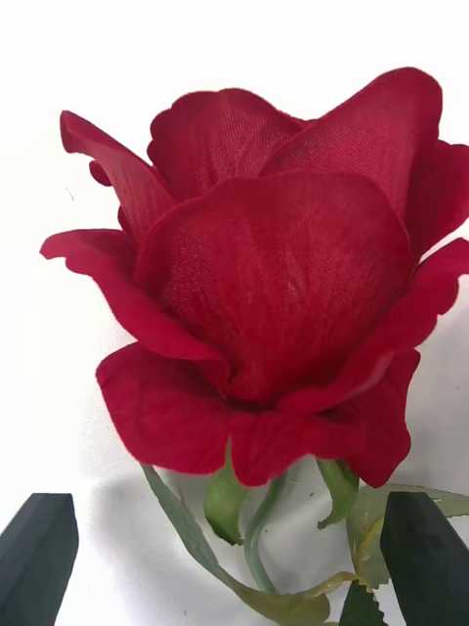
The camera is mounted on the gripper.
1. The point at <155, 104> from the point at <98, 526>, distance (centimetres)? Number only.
13.6
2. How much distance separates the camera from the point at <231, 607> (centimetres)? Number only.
12.0
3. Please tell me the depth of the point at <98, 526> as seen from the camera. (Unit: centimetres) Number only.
11.9
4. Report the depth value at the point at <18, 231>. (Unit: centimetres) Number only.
12.1
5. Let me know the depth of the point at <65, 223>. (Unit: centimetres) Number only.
12.2
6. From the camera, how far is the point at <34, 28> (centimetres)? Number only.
12.4
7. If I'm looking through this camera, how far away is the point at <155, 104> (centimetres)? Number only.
12.4
